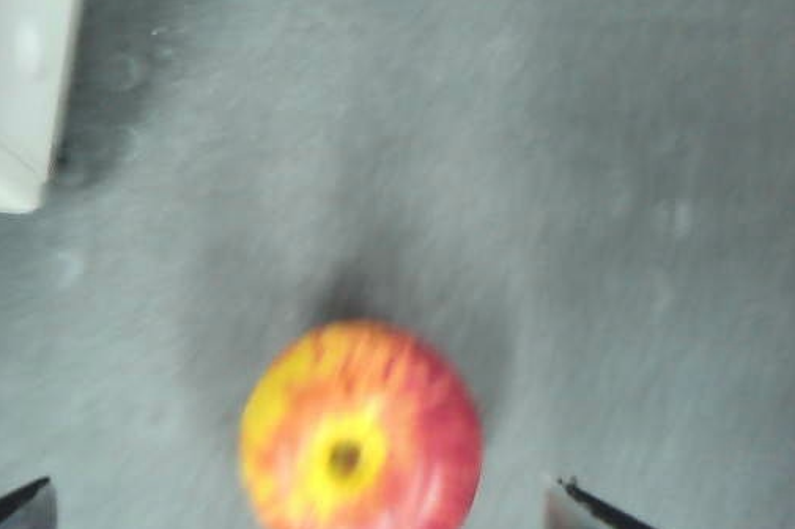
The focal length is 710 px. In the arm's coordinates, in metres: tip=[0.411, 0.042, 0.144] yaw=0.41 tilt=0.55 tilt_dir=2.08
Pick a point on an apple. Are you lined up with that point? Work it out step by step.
Apple: at (362, 440)
Where the gripper would land: (322, 492)
Offset right in the picture: about 0.011 m
Offset up in the picture: about 0.015 m
Picture right, in the arm's axes = (cos(yaw), sin(yaw)) = (cos(0.41), sin(0.41)) = (0.917, 0.399)
Picture up, in the arm's axes = (-sin(yaw), cos(yaw)) = (-0.399, 0.917)
Move = offset right * picture right + offset up * picture up = 0.011 * (0.917, 0.399) + 0.015 * (-0.399, 0.917) = (0.004, 0.018) m
Goal = tip + move = (0.411, 0.042) + (0.004, 0.018) = (0.415, 0.060) m
Distance to move = sqrt(0.004^2 + 0.018^2) = 0.018 m
Lined up (within 0.02 m)? 0.018 < 0.02, so yes
